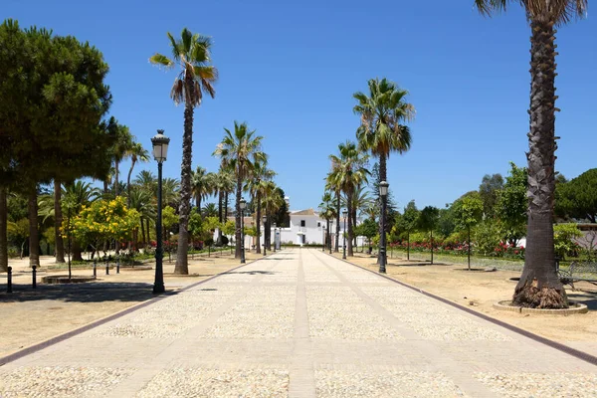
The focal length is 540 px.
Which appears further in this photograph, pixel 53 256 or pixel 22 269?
pixel 53 256

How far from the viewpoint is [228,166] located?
4294 centimetres

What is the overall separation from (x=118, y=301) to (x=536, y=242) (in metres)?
10.6

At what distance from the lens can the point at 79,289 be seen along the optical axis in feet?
59.4

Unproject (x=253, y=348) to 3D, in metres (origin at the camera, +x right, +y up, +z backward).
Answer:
(-0.69, -2.30, -8.26)

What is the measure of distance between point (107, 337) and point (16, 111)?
7.87 m

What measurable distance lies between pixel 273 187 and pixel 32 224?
149ft

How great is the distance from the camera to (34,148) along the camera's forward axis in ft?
49.0

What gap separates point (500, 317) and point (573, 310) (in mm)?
1783

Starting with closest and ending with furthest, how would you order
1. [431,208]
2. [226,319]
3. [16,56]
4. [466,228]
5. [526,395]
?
1. [526,395]
2. [226,319]
3. [16,56]
4. [466,228]
5. [431,208]

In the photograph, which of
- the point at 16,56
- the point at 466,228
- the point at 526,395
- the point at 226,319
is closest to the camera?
the point at 526,395

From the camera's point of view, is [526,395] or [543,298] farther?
[543,298]

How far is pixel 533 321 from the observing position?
11.0 metres

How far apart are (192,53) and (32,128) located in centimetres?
1185

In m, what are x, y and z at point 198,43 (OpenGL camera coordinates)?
(-4.58, 7.13, -24.67)

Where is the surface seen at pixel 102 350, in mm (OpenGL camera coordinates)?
(-2909, -2258, -8016)

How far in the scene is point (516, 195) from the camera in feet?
90.6

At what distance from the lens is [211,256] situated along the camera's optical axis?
5194cm

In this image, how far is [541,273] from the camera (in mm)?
12375

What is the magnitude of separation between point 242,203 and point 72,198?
13.0m

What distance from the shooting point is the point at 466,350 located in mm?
8188

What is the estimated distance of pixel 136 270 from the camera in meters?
30.4
